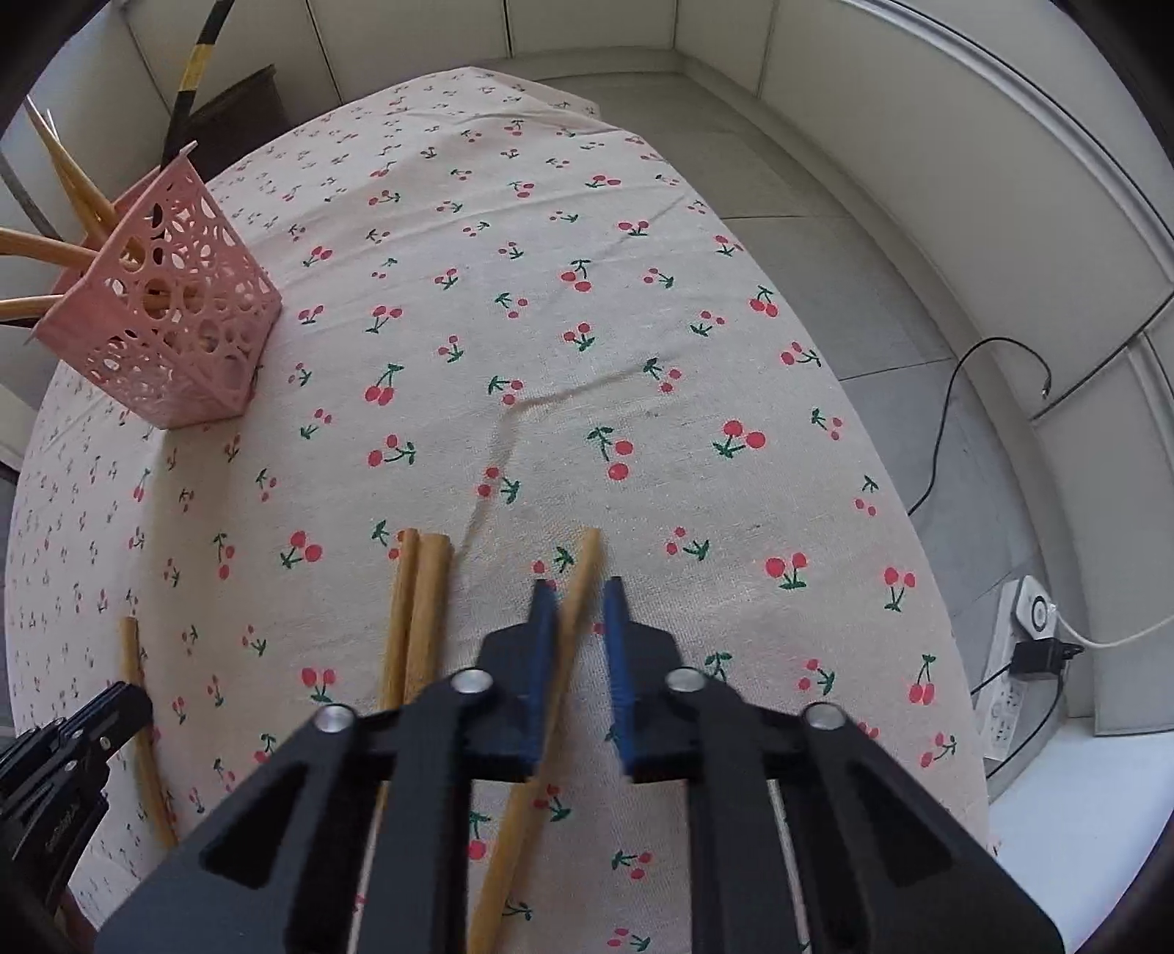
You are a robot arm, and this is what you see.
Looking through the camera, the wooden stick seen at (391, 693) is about 11cm away.
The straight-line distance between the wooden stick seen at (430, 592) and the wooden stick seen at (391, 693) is 3cm.
